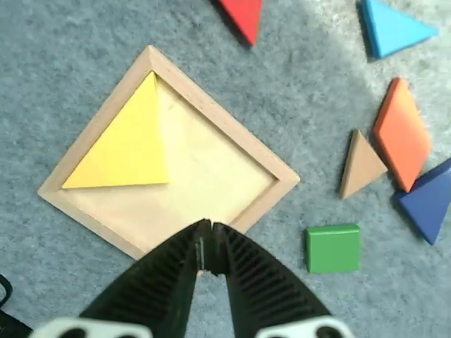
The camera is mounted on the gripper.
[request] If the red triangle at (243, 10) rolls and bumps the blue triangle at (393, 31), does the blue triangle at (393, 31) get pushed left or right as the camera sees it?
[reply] right
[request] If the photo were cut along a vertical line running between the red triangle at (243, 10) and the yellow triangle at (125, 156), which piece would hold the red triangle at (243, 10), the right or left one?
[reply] right
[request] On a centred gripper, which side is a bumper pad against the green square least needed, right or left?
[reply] left
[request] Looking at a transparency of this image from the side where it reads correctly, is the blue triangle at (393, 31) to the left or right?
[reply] right
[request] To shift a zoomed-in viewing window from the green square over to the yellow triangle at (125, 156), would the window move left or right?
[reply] left
